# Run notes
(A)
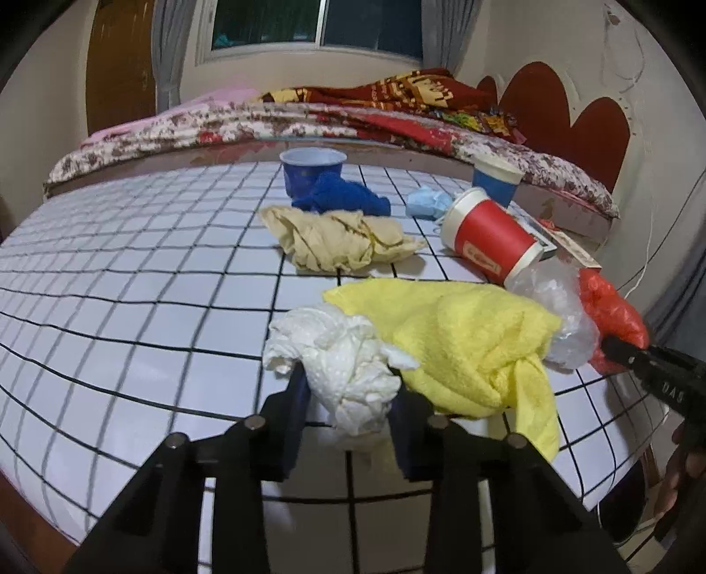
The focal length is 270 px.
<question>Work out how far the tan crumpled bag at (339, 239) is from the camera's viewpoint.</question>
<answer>The depth is 0.191 m.</answer>
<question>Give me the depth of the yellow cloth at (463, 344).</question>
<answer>Depth: 0.113 m.</answer>
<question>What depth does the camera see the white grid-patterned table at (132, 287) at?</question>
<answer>0.173 m or so.</answer>
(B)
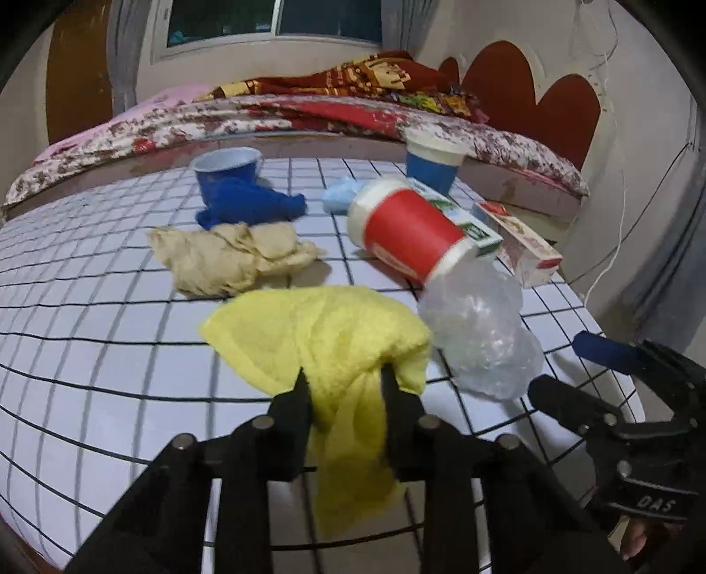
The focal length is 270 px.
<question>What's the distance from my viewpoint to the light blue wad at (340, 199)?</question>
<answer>That's 0.258 m.</answer>
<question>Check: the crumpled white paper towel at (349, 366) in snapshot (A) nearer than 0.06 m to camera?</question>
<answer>No.</answer>
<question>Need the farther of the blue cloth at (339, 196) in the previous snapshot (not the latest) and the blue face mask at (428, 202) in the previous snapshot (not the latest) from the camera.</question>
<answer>The blue face mask.</answer>
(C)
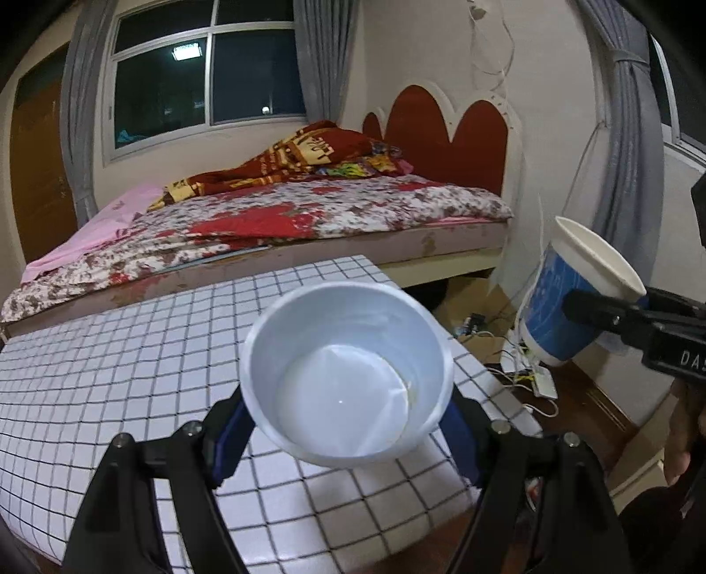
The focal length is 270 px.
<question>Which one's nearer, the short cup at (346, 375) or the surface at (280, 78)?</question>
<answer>The short cup at (346, 375) sits closer.</answer>
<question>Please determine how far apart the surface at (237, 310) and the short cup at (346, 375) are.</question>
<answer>About 0.377 m, straight-line.</answer>
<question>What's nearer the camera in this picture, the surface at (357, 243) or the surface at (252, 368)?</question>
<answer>The surface at (252, 368), it seems.</answer>
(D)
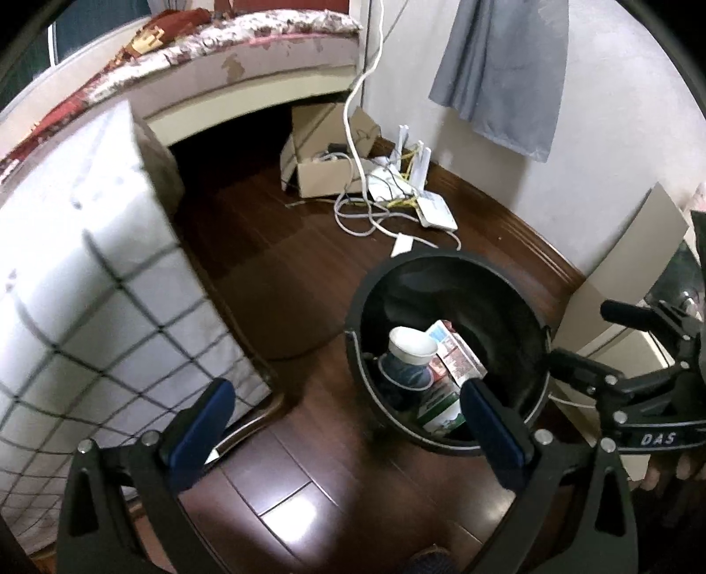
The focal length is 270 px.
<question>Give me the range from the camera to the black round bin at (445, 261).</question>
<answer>I'd estimate 0.320 m.</answer>
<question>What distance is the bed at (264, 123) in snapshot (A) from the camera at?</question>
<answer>It's roughly 0.440 m from the lens.</answer>
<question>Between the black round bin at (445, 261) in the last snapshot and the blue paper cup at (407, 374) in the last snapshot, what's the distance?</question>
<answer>That's roughly 0.154 m.</answer>
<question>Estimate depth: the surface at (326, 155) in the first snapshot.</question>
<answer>The depth is 0.326 m.</answer>
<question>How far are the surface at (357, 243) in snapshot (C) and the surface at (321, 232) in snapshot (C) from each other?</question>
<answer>0.106 m</answer>
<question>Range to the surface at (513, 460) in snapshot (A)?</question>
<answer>Somewhere near 0.053 m.</answer>
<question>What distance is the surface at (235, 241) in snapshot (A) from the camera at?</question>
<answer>I'd estimate 0.231 m.</answer>
